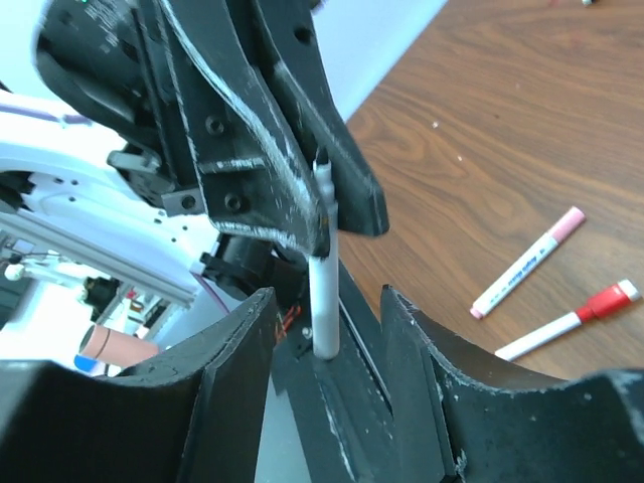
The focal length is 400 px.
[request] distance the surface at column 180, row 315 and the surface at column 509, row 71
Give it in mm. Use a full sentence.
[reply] In the real scene, the surface at column 180, row 315 and the surface at column 509, row 71 are separated by 731 mm, point to point.
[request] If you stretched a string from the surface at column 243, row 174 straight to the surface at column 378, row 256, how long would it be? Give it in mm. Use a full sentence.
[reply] Between the surface at column 243, row 174 and the surface at column 378, row 256, the distance is 352 mm.
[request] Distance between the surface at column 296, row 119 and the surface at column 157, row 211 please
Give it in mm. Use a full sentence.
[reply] Measured in 3D, the distance from the surface at column 296, row 119 to the surface at column 157, row 211 is 363 mm.
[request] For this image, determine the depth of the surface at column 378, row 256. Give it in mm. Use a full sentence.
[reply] In camera coordinates, the surface at column 378, row 256 has a depth of 488 mm.
